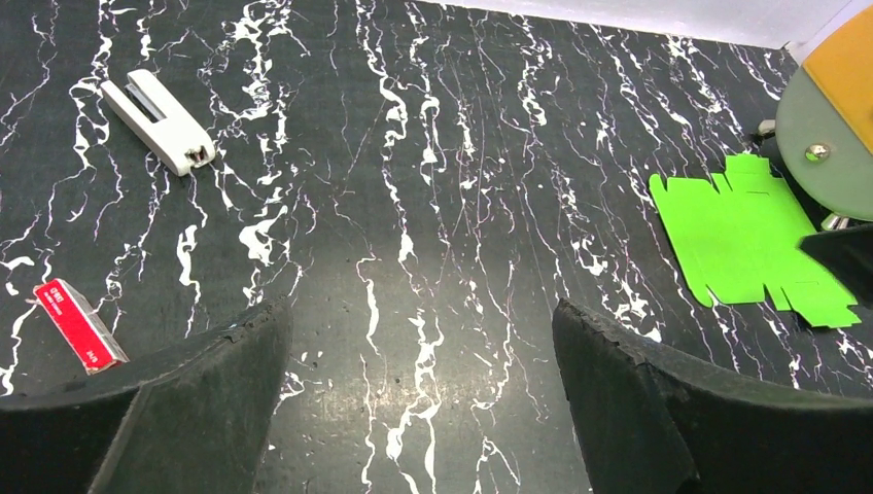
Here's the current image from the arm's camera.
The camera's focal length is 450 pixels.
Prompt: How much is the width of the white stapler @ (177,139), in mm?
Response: 42 millimeters.

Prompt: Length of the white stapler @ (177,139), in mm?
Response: 96 millimeters.

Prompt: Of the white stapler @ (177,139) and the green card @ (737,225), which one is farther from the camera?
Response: The green card.

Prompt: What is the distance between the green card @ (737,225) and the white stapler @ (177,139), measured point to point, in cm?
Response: 59.2 centimeters.

